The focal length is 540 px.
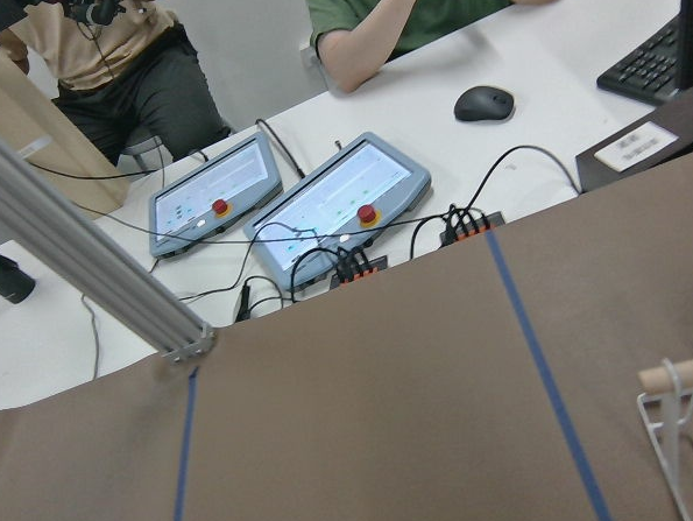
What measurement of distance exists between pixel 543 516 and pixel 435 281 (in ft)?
0.87

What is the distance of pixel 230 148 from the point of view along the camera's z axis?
3.849 ft

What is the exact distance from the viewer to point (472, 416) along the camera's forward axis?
1.615ft

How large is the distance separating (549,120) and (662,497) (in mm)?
611

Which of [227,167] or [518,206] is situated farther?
[227,167]

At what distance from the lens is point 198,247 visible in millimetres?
1044

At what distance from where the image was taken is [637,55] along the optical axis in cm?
82.9

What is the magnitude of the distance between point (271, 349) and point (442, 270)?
0.22m

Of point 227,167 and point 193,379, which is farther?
point 227,167

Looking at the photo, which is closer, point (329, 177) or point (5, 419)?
point (5, 419)

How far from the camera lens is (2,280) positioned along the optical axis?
3.868ft

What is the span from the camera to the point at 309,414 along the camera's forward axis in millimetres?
570

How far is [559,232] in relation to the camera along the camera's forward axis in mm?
576

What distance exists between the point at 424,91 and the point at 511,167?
0.32m

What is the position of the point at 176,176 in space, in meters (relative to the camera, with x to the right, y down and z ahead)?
(-0.396, -0.196, 1.262)

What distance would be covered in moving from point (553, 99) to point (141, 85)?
1124 mm

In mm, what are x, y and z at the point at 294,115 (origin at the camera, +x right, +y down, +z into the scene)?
(-117, -324, 1205)

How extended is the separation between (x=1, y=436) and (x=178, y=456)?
1.097 ft

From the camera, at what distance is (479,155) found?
0.86 meters

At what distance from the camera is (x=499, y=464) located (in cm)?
45.6

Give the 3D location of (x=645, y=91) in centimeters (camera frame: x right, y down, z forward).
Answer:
(43.6, -24.6, 77.2)

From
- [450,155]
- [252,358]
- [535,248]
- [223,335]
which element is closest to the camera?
[535,248]

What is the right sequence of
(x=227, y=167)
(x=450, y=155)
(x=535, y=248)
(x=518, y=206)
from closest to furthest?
(x=535, y=248) → (x=518, y=206) → (x=450, y=155) → (x=227, y=167)
